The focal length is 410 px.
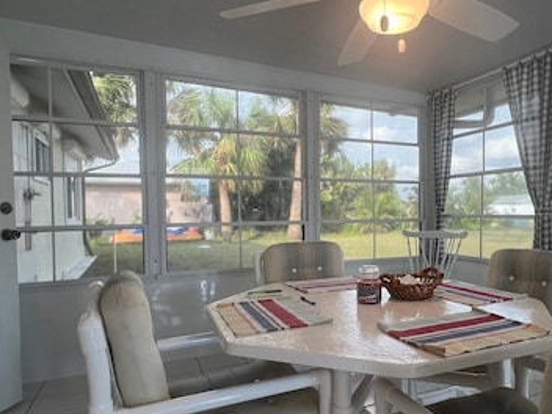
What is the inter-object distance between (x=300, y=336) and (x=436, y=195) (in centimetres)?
321

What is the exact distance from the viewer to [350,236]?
3.77 metres

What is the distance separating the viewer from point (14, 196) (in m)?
2.80

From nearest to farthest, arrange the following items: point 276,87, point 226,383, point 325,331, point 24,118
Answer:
point 325,331
point 226,383
point 24,118
point 276,87

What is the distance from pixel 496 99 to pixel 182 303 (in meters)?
3.14

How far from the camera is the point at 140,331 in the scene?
108 cm

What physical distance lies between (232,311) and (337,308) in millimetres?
388

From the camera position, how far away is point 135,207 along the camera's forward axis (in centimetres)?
318

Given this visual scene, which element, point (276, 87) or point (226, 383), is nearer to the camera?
point (226, 383)

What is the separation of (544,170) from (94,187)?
10.6 ft

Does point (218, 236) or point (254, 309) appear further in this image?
point (218, 236)

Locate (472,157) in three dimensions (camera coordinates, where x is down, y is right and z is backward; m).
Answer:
(-0.46, 1.87, -3.63)

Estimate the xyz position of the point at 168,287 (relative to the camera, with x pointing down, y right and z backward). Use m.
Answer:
(0.63, -0.79, -3.23)

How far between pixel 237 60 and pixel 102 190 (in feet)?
4.68

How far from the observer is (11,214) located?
8.66 ft

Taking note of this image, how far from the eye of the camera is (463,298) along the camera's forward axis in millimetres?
1570

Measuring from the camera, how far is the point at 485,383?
1593 millimetres

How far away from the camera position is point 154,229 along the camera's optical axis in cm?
320

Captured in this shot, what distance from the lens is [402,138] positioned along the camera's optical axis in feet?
13.2

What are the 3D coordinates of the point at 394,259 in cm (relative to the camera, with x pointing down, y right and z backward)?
(53, 120, -391)

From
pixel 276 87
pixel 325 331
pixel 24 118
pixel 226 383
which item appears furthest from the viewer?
pixel 276 87

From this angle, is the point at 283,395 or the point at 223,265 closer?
the point at 283,395

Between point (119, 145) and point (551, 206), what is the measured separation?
3169 millimetres
